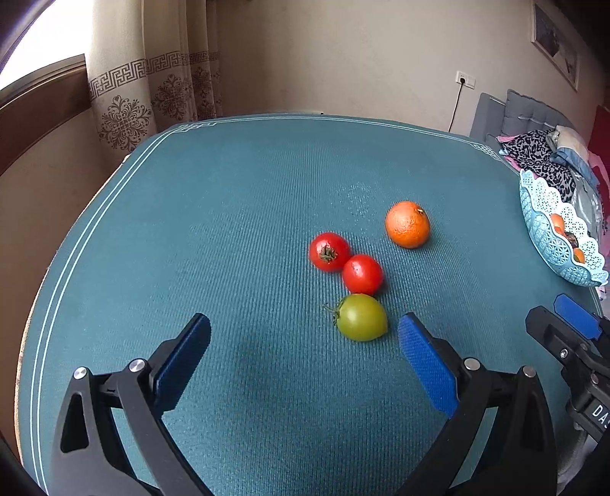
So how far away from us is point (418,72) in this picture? ~0.992 m
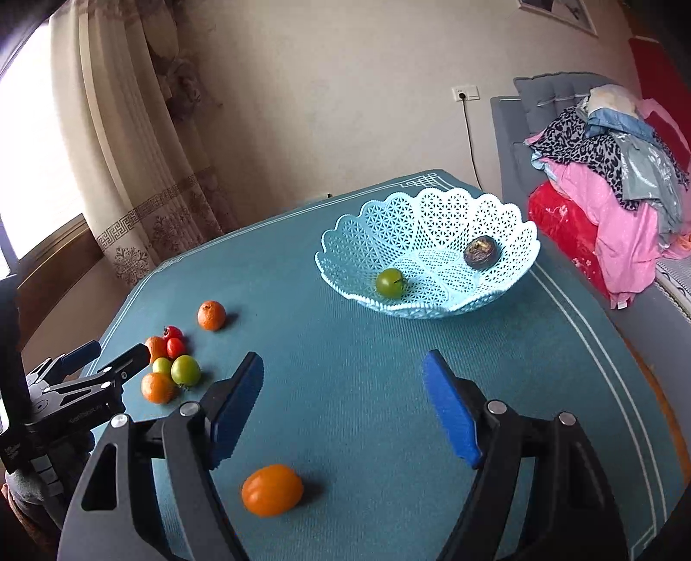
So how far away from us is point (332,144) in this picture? ~1.332 m
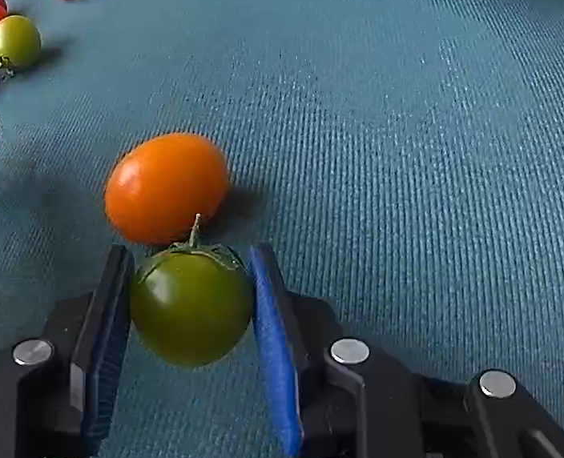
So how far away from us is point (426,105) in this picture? ~0.194 m
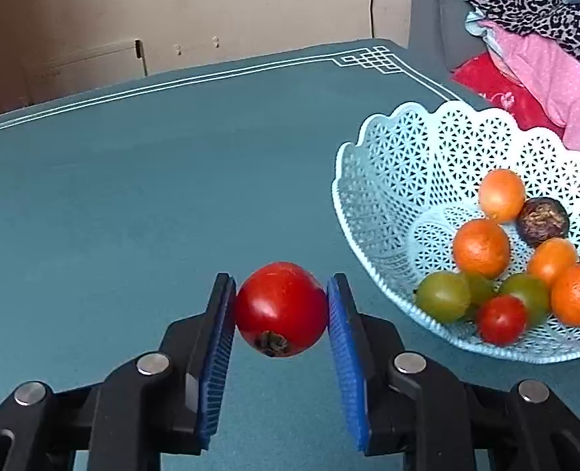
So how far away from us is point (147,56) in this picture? ~1.272 m
